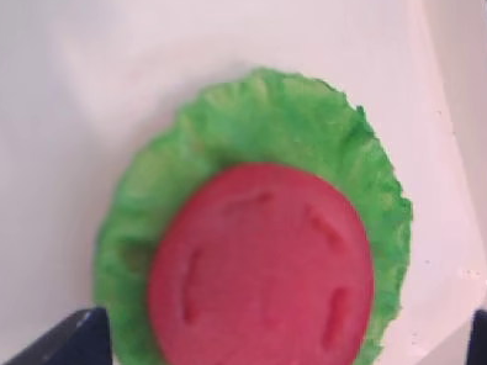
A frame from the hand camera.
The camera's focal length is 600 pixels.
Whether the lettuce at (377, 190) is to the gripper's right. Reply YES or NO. YES
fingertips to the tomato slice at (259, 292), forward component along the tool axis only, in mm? 56 millimeters
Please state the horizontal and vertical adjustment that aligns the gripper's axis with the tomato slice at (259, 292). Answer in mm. left by 8 millimeters; down by 24 millimeters
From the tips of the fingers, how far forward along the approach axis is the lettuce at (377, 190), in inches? 4 inches
